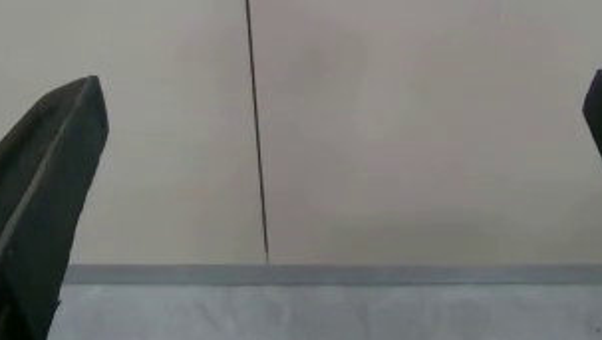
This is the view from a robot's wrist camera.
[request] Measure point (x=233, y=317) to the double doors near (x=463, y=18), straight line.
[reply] about 19 inches
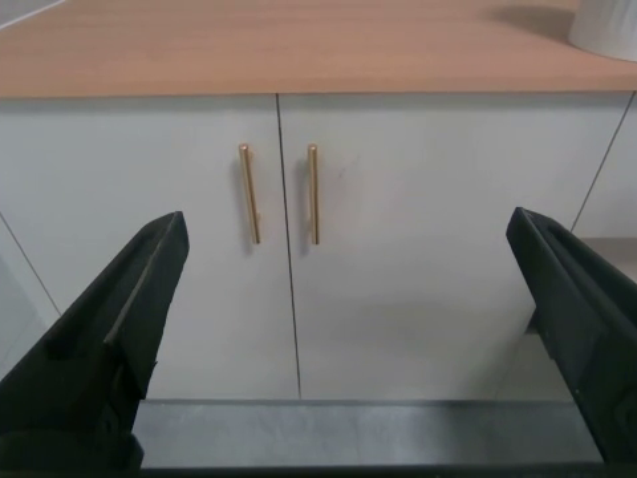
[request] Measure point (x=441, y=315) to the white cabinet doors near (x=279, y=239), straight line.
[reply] about 12 inches
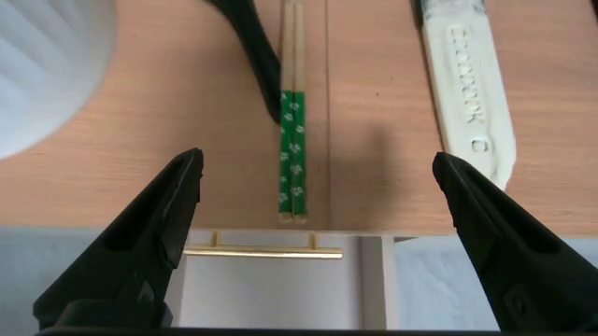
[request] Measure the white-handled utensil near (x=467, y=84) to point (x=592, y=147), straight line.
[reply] about 4 inches
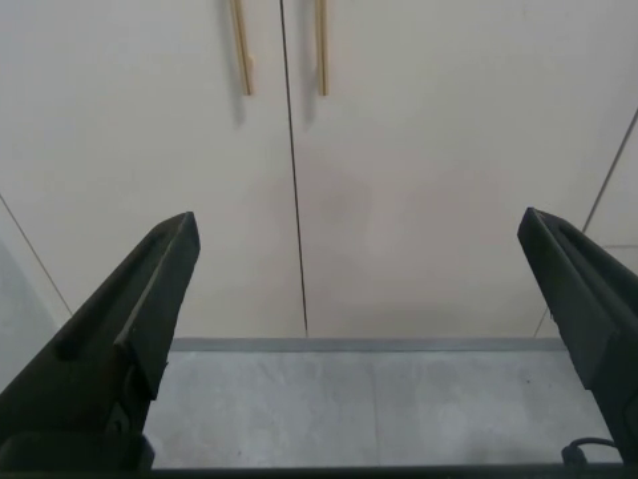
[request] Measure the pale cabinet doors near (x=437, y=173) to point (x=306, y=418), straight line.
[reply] about 19 inches
